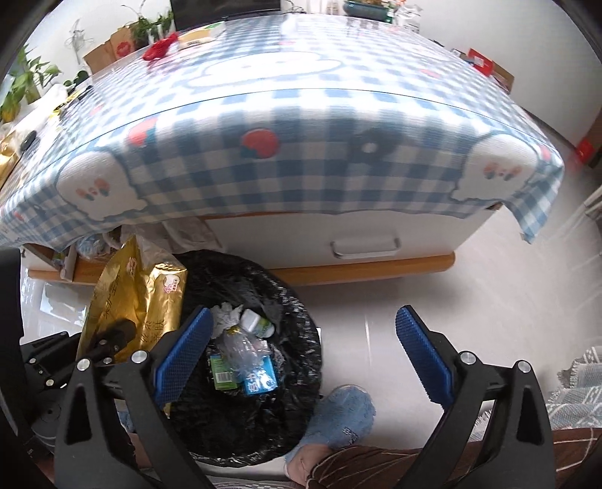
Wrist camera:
Query: How far is the table at column 301, row 158 from where the picture was taken? Use cm. Just the number.
Result: 13.4
Query: Depth estimate for the bottle at column 256, row 323, please. Use cm. Just the number.
Result: 41.1
Query: Which is at a greater distance from the camera, the spot at pixel column 486, row 247 or the bin at column 263, row 376?
Result: spot at pixel column 486, row 247
Query: The spot at pixel column 272, row 350 — depth? Use cm. Just the number.
Result: 43.5
Query: Give the depth of the spot at pixel column 384, row 413 relative to the camera. Use cm. Just the number.
Result: 39.7
